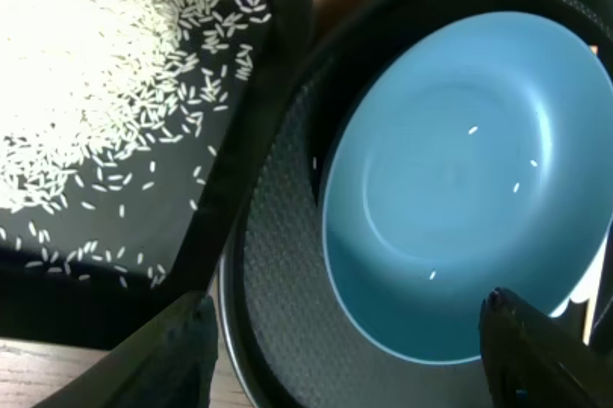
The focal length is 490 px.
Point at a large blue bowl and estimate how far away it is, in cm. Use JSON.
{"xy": [472, 186], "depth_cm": 32.2}
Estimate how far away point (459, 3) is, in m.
0.290
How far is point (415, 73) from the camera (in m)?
0.274
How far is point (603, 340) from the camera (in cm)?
40.7
